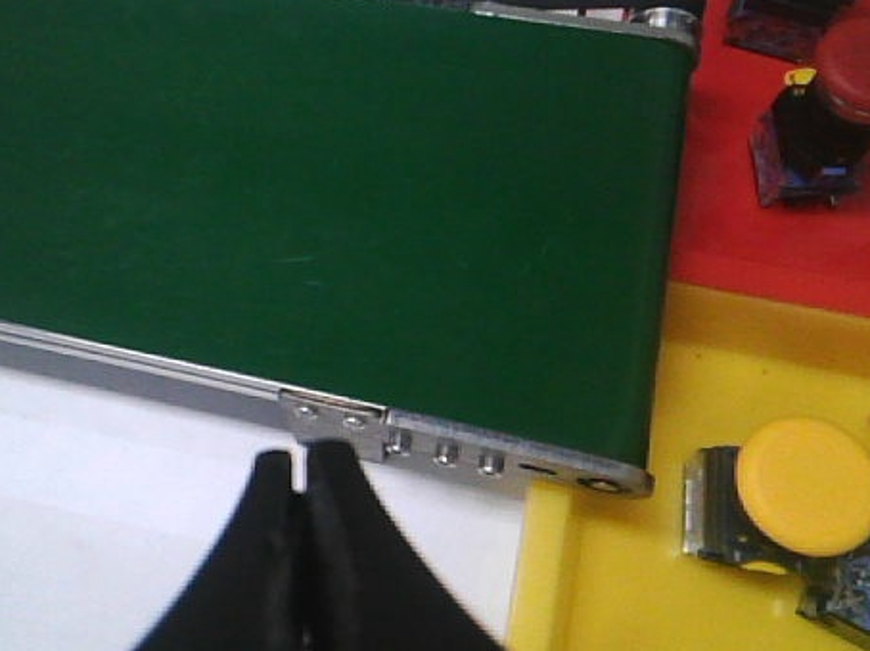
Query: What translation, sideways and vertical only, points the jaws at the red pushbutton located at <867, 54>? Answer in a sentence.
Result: Move the gripper 18.1 cm to the right and 2.8 cm up.
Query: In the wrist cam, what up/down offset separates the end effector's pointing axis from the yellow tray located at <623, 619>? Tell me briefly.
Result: Approximately 15.3 cm down.
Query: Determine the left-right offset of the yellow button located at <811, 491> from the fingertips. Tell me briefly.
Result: My estimate is 13.7 cm to the right.
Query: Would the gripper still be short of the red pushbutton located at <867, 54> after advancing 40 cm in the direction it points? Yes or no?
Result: No.
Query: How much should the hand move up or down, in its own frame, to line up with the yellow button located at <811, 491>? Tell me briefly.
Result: Move 7.7 cm down.
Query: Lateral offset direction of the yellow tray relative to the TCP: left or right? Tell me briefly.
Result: Right, that's it.
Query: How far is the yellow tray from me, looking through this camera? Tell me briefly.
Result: Its depth is about 31.9 cm.
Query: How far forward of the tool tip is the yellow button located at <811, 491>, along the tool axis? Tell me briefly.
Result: That'd be 11.8 cm.
